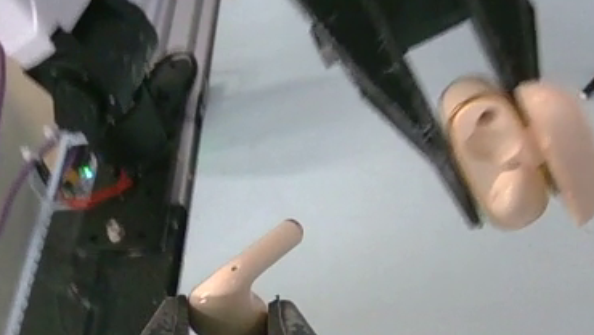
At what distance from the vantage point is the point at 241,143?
56.9 centimetres

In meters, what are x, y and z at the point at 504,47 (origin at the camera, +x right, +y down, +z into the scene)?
(0.066, -0.038, 0.231)

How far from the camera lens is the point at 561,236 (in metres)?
0.457

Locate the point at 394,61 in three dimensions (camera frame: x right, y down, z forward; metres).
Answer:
(0.031, -0.034, 0.233)

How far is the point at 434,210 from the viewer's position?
0.490 m

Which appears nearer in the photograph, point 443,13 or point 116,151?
point 443,13

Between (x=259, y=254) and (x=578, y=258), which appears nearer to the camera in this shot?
(x=259, y=254)

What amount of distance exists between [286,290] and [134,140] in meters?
0.171

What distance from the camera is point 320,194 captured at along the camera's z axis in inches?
20.48

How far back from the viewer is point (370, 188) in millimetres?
513

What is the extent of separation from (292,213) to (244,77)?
0.158 metres

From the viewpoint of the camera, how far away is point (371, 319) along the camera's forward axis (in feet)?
1.475

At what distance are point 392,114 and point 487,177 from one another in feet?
0.127

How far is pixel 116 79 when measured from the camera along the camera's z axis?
0.479 m

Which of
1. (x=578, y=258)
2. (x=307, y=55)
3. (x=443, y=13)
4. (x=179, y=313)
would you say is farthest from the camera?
(x=307, y=55)

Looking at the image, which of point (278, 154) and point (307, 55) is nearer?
point (278, 154)

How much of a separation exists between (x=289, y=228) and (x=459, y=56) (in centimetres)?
45.0

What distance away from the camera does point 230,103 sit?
0.601m

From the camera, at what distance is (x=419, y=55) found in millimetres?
581

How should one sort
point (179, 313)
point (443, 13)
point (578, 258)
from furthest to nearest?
point (578, 258), point (443, 13), point (179, 313)

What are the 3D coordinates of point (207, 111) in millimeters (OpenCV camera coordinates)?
(-78, -48, 600)

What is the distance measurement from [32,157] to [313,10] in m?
0.446

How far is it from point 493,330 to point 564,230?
0.085 metres
